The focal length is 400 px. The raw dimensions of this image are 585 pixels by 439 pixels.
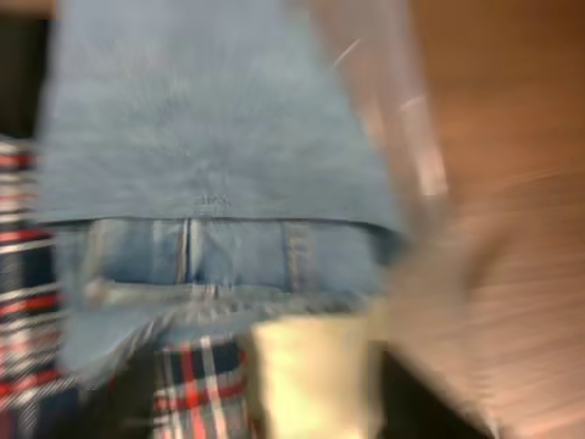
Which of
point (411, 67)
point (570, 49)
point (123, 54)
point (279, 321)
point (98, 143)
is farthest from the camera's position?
point (570, 49)

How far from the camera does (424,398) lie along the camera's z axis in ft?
0.231

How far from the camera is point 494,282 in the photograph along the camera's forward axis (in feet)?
1.275

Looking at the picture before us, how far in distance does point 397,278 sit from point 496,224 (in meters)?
0.120

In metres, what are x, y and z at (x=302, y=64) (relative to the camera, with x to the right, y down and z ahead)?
(0.006, -0.099, 0.253)

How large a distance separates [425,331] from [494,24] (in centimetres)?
32.3

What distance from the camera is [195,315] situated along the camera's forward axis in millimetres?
202

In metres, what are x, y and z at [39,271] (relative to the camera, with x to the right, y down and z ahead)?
(-0.129, 0.026, 0.193)

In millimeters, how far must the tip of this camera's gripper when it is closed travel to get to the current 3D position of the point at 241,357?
153

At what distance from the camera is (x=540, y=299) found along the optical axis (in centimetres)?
40.0

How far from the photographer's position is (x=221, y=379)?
0.220 metres

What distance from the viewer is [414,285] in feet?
1.203

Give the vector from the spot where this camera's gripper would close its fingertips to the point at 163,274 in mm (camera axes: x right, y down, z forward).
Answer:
(-50, -10, 73)

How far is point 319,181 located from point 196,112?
71 millimetres

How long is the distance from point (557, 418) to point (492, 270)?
15.7 cm

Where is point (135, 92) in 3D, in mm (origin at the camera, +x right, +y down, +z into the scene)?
(-78, -63, 192)

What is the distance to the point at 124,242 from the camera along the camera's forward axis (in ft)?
0.539

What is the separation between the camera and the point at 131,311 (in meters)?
0.180

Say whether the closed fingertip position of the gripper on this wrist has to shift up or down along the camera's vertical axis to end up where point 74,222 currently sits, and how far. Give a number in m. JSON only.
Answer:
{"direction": "up", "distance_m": 0.033}

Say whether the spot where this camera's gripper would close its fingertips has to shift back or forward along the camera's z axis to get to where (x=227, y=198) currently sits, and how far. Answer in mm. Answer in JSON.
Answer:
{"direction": "forward", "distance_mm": 85}

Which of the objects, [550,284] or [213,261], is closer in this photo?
[213,261]

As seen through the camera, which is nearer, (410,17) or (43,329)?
(43,329)

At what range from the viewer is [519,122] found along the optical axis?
16.42 inches

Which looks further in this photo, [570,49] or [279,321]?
[570,49]

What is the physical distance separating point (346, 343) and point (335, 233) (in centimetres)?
9.5

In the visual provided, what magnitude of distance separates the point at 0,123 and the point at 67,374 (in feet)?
0.483

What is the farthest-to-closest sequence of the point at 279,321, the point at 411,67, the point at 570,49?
the point at 570,49
the point at 411,67
the point at 279,321
